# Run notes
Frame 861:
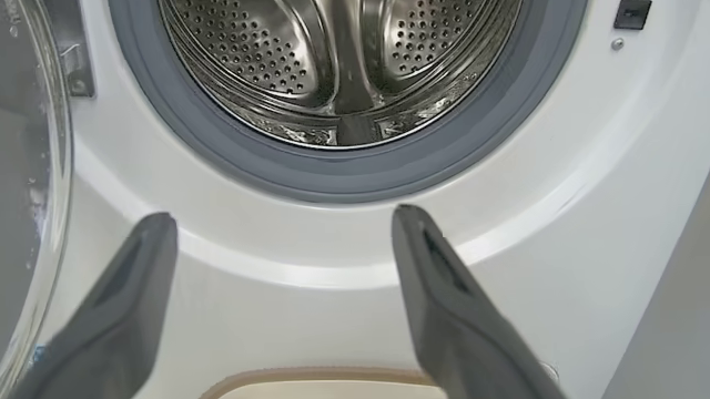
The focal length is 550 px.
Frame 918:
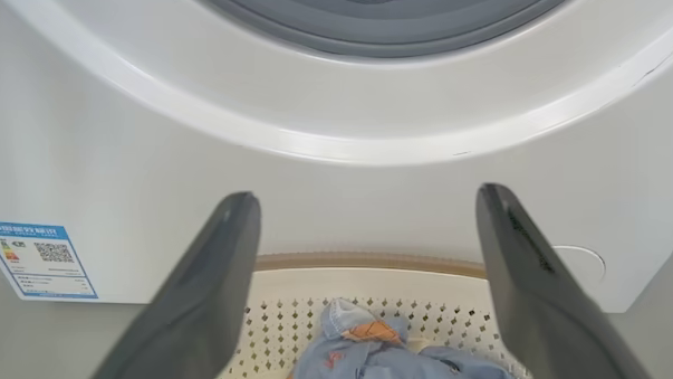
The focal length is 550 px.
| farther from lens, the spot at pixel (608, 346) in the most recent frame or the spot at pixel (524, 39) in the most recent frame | the spot at pixel (524, 39) in the most recent frame |
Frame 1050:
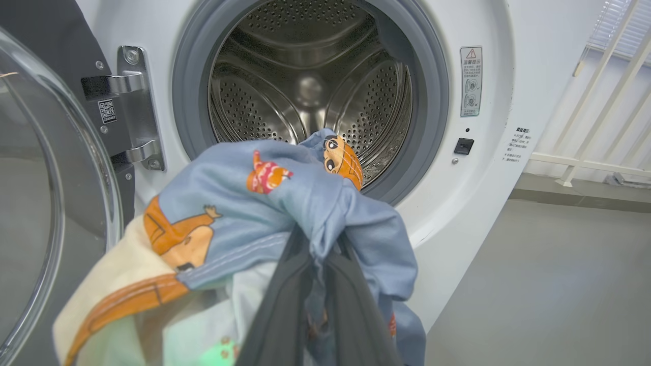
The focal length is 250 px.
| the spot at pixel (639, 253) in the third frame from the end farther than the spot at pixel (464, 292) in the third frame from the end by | 399 mm |
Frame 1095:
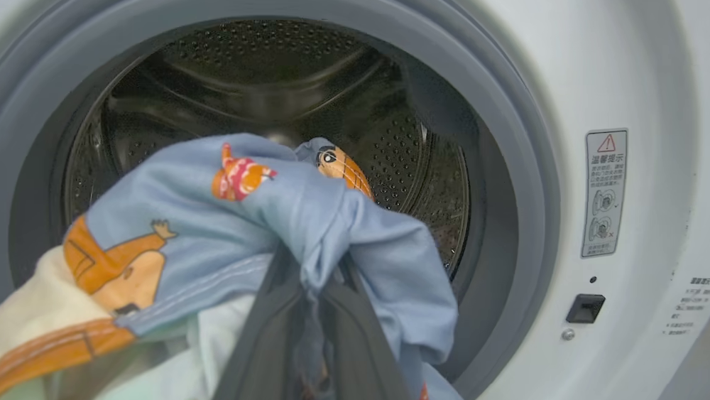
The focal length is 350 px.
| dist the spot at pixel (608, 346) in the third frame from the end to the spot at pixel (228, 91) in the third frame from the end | 318 mm |
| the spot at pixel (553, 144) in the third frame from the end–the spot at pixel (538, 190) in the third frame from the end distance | 47 mm |
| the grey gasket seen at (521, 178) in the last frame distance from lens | 192 mm |
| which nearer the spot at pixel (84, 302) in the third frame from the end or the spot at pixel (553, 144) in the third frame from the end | the spot at pixel (553, 144) in the third frame from the end |
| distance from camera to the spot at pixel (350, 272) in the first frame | 487 mm |
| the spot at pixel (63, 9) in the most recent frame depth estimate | 115 mm |
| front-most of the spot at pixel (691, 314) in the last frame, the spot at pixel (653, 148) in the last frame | the spot at pixel (653, 148) in the last frame |
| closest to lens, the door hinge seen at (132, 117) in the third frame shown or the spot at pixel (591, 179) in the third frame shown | the door hinge seen at (132, 117) in the third frame shown |
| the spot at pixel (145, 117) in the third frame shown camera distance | 269 mm |
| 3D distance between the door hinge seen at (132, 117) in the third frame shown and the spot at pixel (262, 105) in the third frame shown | 355 mm |
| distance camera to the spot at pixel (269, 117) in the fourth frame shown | 451 mm |
